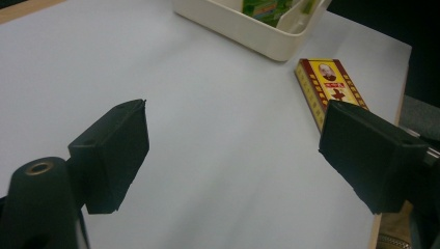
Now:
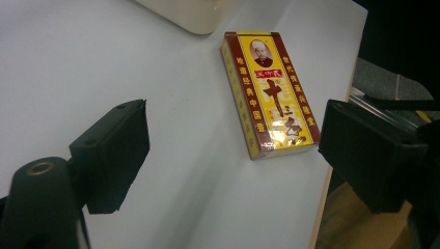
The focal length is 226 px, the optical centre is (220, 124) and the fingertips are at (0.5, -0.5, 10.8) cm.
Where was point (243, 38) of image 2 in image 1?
[313, 62]
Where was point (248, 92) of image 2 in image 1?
[321, 96]
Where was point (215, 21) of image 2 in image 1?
[291, 52]
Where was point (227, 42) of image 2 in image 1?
[301, 64]
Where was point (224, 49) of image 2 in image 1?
[299, 70]
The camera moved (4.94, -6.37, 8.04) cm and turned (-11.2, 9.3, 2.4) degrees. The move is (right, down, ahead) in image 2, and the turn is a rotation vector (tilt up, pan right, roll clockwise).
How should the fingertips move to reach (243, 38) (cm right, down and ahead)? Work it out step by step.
Same point in image 1: (313, 62)
Lens distortion: small
Without the rotation = (313, 62) rotated by (11.2, -9.3, -2.4) degrees = (274, 13)
Shift in x = 274 − 243 = 31 px
Pixels from centre = 274 − 220 = 54 px
Depth = (focal length × move right − pixels from centre × move ahead) ÷ shift = (226 × 4.94 − 54 × 8.04) ÷ 31 = (1116.44 − 434.16) ÷ 31 = 682.28 ÷ 31 = 22.0 cm
Right of the camera = (x − centre x) × depth ÷ focal length = (243 − 220) × 22.0 ÷ 226 = 2.2 cm
Down from the camera = (y − centre y) × depth ÷ focal length = (38 − 124) × 22.0 ÷ 226 = -8.4 cm
From the fingertips = (right, down, depth) − fingertips = (2.2, -8.4, 22.0) − (0.5, -0.5, 10.8) = (1.7, -7.9, 11.2) cm
Between the fingers? no
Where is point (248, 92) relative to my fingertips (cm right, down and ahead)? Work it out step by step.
Same point in image 1: (321, 96)
Lens distortion: small
Without the rotation = (321, 96) rotated by (11.2, -9.3, -2.4) degrees = (281, 49)
Shift in y = 49 − 92 = -43 px
Pixels from centre = 49 − 124 = -75 px
Depth = (focal length × move down − pixels from centre × move ahead) ÷ shift = (226 × (-6.37) − (-75) × 8.04) ÷ (-43) = (-1439.62 − (-603)) ÷ (-43) = -836.62 ÷ (-43) = 19.5 cm
Right of the camera = (x − centre x) × depth ÷ focal length = (248 − 220) × 19.5 ÷ 226 = 2.4 cm
Down from the camera = (y − centre y) × depth ÷ focal length = (92 − 124) × 19.5 ÷ 226 = -2.8 cm
From the fingertips = (right, down, depth) − fingertips = (2.4, -2.8, 19.5) − (0.5, -0.5, 10.8) = (1.9, -2.3, 8.7) cm
Between the fingers? no
